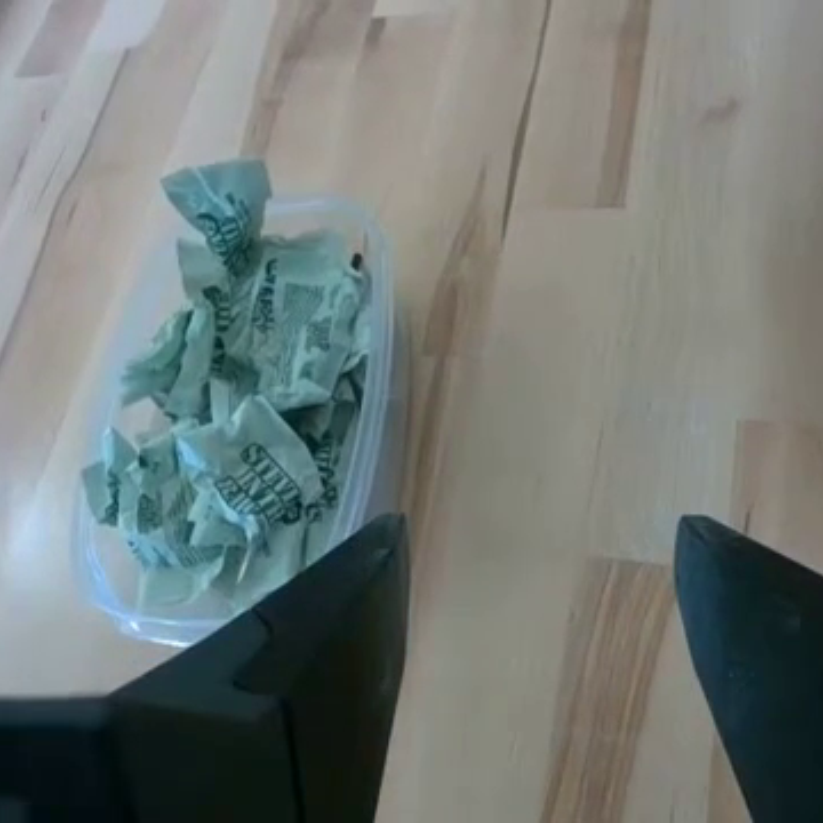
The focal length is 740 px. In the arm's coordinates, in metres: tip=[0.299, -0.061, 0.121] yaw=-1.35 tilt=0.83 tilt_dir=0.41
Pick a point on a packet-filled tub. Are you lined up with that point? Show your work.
Packet-filled tub: at (168, 625)
Spot straight below the gripper: (597, 663)
Offset right in the image ~ -0.115 m
Offset up in the image ~ 0.008 m
Image right, in the arm's axes = (cos(yaw), sin(yaw)) = (cos(-1.35), sin(-1.35)) = (0.219, -0.976)
Image up, in the arm's axes = (-sin(yaw), cos(yaw)) = (0.976, 0.219)
Move = offset right * image right + offset up * image up = -0.115 * (0.219, -0.976) + 0.008 * (0.976, 0.219) = (-0.017, 0.114) m
New position = tip + move = (0.299, -0.061) + (-0.017, 0.114) = (0.282, 0.053) m
Distance to move = sqrt((-0.017)**2 + 0.114**2) = 0.115 m
Lined up (within 0.02 m)? 0.115 >= 0.02, so no
